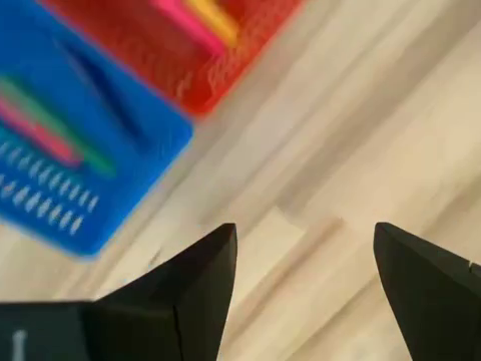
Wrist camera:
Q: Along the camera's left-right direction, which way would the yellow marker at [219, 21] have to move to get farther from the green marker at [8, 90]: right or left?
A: Right
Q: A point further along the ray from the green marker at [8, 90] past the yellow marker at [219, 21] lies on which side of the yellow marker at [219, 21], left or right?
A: Right
